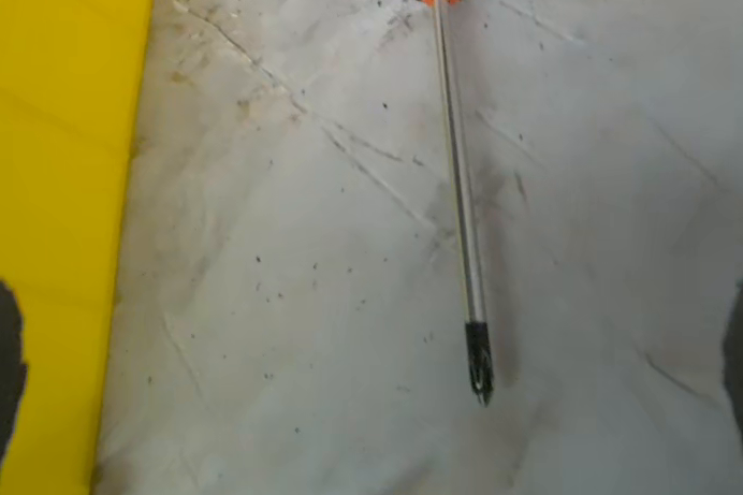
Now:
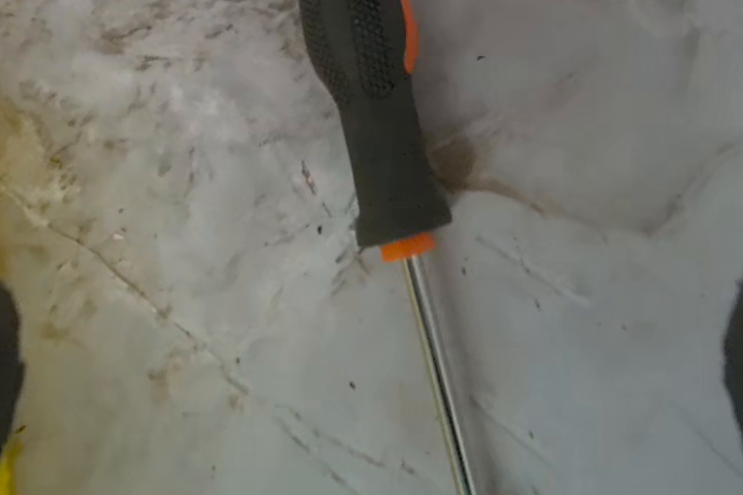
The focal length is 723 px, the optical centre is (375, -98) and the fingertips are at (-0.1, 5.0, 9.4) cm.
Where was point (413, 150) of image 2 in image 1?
out of view
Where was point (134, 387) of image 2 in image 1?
[226, 111]
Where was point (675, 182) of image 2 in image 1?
out of view
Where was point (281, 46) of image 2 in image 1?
out of view
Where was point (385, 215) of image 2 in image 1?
out of view
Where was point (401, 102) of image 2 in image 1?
out of view
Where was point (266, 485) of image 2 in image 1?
[308, 173]
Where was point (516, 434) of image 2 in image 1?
[509, 136]
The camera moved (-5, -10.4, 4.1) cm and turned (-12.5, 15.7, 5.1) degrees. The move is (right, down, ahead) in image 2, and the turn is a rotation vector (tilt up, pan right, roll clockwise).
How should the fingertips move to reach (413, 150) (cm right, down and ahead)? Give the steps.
Match in image 1: out of view, so can't triangulate
Depth ≈ 18.4 cm
Right of the camera ≈ 1.0 cm
Down from the camera ≈ 5.9 cm
From the fingertips = (right, down, depth) - fingertips = (1.0, 5.9, 18.4) - (-0.1, 5.0, 9.4) = (1.1, 0.9, 9.0) cm
Between the fingers? no
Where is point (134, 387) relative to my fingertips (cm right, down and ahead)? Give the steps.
Match in image 1: (226, 111)
Lens distortion: small
Without the rotation = (226, 111) rotated by (12.5, -15.7, -5.1) degrees = (26, -19)
Shift in y = -19 - 387 = -406 px
Pixels from centre = -19 - (-98) = 79 px
Depth = (focal length * move down - pixels from centre * move ahead) / shift = (723 * (-10.4) - 79 * 4.1) / (-406) = (-7519.2 - 323.9) / (-406) = -7843.1 / (-406) = 19.3 cm
Right of the camera ≈ -6.4 cm
Down from the camera ≈ 12.1 cm
From the fingertips = (right, down, depth) - fingertips = (-6.4, 12.1, 19.3) - (-0.1, 5.0, 9.4) = (-6.3, 7.1, 9.9) cm
Between the fingers? no
